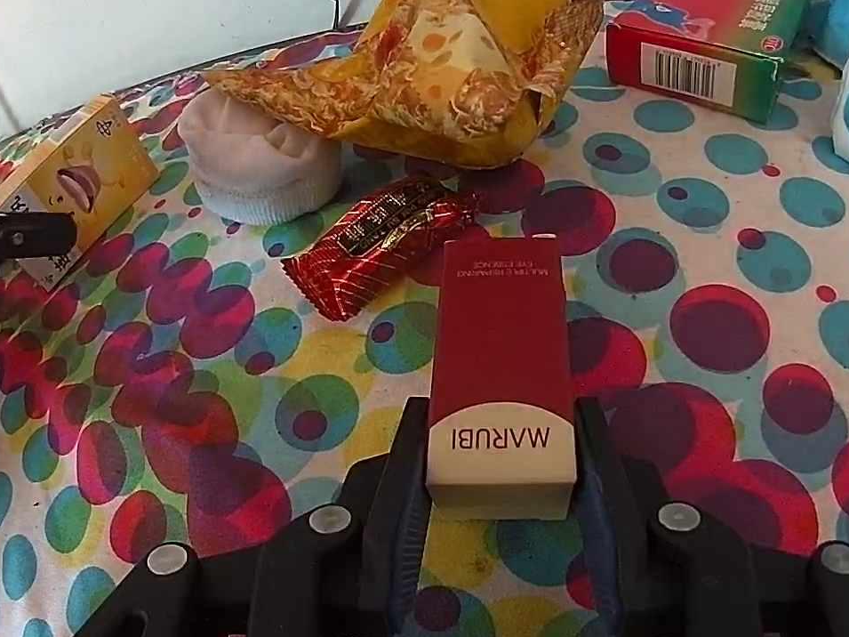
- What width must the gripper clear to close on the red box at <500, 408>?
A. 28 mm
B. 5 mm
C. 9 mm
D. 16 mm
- A.
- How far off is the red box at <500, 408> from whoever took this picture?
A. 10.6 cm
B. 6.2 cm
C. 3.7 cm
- A.
